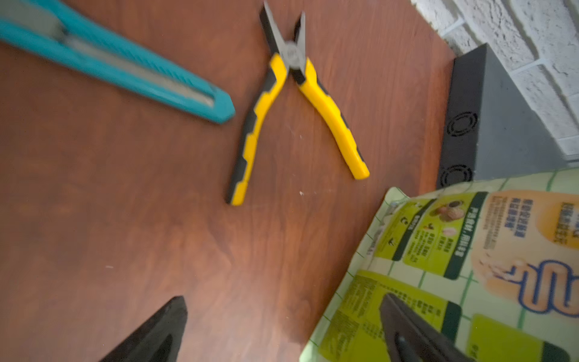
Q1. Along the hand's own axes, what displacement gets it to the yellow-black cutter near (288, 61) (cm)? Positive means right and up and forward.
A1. (0.3, 10.0, 14.6)

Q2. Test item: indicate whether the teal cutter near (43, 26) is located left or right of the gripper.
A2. left

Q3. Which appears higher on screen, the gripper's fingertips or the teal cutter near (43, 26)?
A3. The teal cutter near (43, 26).

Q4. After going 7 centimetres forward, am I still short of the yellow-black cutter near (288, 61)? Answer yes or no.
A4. Yes.

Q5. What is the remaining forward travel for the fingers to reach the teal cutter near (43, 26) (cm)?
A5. 7.6

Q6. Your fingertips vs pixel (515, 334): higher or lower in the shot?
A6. Higher.

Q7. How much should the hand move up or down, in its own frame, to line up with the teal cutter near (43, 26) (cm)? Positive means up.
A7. 11.2

